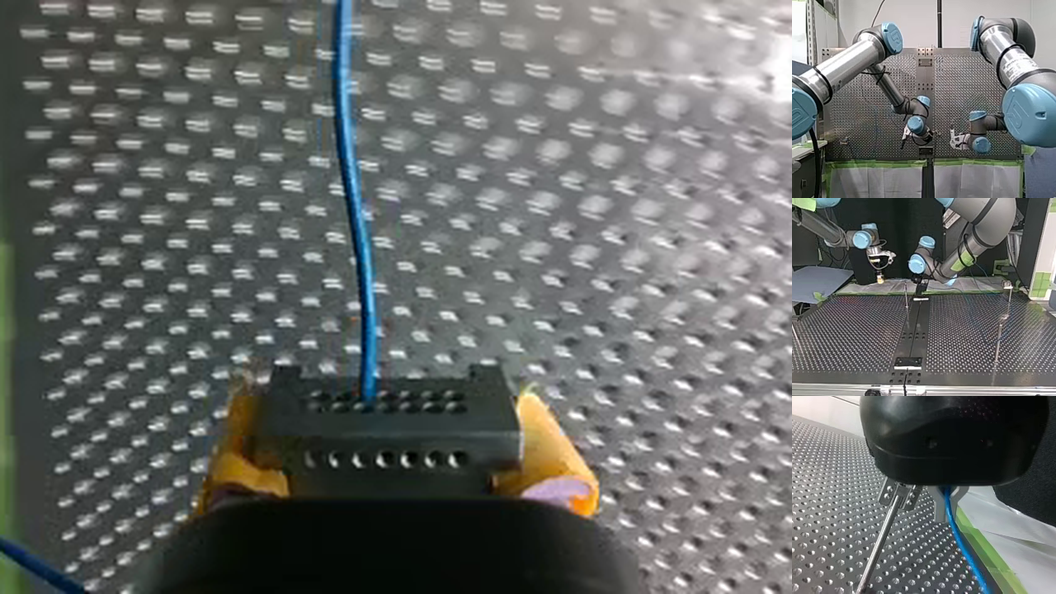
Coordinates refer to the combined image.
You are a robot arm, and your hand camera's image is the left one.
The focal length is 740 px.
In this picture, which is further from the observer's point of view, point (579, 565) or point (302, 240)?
point (302, 240)

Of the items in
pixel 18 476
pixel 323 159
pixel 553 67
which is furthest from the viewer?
pixel 18 476

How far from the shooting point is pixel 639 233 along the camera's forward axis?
0.299 m

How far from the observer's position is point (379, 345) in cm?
32.5

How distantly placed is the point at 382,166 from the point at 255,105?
0.056 meters

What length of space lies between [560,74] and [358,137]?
8.0 centimetres

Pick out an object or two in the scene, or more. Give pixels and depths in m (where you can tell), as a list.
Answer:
- perforated bench (649, 248): 0.300 m
- blue cable (358, 223)
- black connector (387, 428): 0.116 m

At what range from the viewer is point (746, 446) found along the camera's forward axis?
326mm

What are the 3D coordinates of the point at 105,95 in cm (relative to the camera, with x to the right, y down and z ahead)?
(-11.8, -8.2, 30.2)

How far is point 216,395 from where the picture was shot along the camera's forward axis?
0.341 m

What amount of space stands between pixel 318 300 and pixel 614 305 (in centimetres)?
12.5

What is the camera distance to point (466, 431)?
11.5 cm

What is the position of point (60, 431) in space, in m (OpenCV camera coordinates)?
(-0.163, 0.066, 0.357)

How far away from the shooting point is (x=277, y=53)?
29.0cm

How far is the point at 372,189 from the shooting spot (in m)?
0.304

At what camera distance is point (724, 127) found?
0.283 m

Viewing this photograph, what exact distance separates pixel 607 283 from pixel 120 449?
0.783 feet

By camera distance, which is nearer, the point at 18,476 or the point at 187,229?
the point at 187,229
